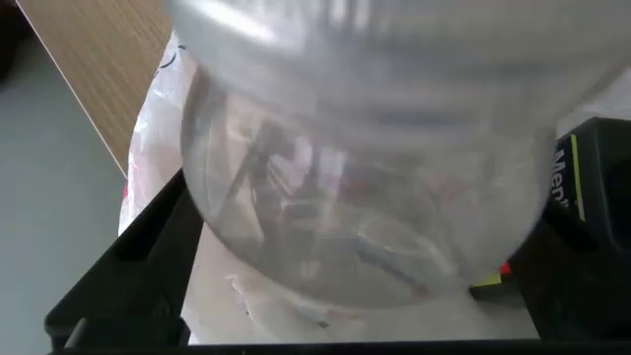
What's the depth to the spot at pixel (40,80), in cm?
roughly 108.9 cm
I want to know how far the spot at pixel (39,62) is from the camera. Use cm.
roughly 112.0 cm
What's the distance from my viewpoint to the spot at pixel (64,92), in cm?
roughly 106.2 cm
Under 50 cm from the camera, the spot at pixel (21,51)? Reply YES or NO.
NO
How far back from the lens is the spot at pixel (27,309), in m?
roughly 0.796 m
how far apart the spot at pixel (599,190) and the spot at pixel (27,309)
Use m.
roughly 1.117 m
